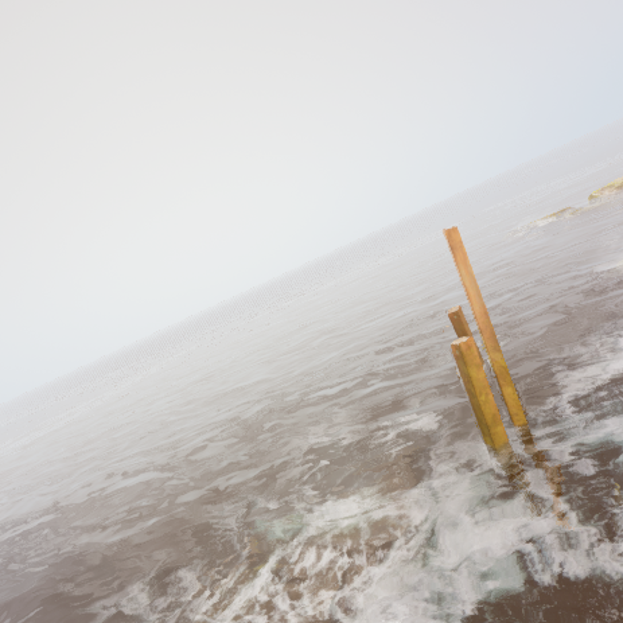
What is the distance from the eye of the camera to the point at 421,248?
80.2 meters

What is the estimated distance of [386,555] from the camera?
880 centimetres

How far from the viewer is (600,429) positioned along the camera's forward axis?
10.8 m

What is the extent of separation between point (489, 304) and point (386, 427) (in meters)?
13.1

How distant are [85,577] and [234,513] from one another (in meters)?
5.77

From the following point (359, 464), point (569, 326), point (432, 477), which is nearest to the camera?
point (432, 477)

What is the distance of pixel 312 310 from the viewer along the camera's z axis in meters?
61.7

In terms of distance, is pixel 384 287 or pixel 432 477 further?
pixel 384 287

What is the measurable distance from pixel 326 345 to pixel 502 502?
24974mm

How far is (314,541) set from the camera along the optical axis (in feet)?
34.5

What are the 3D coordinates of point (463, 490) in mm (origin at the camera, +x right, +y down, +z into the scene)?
(3745, 4461, 10750)

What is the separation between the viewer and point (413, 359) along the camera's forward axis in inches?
861

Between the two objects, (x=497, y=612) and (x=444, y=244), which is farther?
(x=444, y=244)

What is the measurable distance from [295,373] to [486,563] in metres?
22.0

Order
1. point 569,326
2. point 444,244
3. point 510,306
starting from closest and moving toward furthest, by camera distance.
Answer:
point 569,326 → point 510,306 → point 444,244

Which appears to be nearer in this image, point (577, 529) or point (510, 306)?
point (577, 529)

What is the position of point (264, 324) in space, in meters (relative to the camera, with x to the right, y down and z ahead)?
(-8.03, 2.42, 71.78)

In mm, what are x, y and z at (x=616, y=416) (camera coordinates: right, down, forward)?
(7626, 2658, 11045)

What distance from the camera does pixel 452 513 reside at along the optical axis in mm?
10134

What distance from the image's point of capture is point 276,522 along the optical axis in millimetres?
12865

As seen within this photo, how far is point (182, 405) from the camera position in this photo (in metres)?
36.3

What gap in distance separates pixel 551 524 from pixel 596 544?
90 centimetres

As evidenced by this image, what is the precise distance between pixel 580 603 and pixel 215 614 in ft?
23.3
